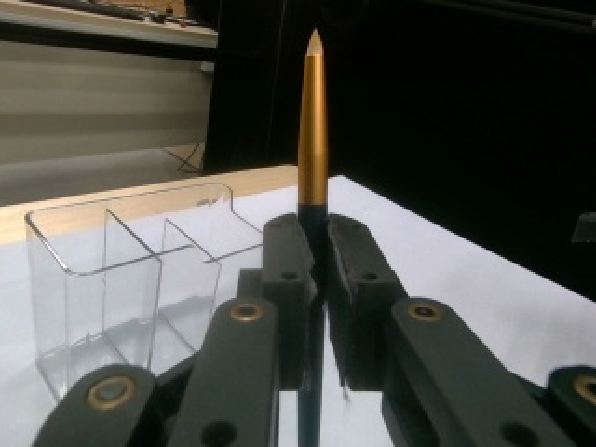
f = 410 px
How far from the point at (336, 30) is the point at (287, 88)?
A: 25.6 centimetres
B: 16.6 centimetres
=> A
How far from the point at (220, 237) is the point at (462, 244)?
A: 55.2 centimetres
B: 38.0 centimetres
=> B
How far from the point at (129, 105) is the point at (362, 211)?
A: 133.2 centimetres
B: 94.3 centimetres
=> A
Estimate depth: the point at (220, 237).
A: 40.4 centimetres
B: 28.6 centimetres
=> B
